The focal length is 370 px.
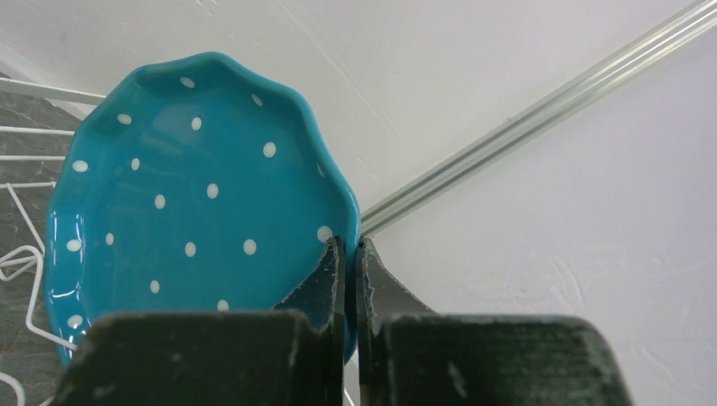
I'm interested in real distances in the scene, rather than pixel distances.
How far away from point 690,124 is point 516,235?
0.208 metres

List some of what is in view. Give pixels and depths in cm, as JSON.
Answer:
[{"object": "blue white-dotted plate", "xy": [194, 194], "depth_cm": 18.4}]

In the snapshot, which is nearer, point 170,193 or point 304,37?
point 170,193

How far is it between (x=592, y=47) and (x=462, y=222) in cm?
27.8

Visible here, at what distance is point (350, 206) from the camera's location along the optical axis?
0.452 ft

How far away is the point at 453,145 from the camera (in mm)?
530

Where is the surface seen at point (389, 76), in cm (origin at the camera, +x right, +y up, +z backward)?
(4.0, 15.5, -44.2)

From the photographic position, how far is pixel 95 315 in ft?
0.675

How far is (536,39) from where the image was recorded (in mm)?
448

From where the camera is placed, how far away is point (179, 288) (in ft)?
0.610

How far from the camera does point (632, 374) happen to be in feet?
1.008

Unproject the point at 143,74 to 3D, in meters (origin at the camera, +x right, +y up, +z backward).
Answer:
(-0.107, 0.065, -0.182)

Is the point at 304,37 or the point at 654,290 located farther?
the point at 304,37

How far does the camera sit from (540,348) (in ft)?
0.106

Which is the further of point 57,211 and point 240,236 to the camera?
point 57,211

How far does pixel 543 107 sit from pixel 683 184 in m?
0.191

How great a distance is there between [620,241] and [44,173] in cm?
54.7

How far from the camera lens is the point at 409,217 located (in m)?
0.552
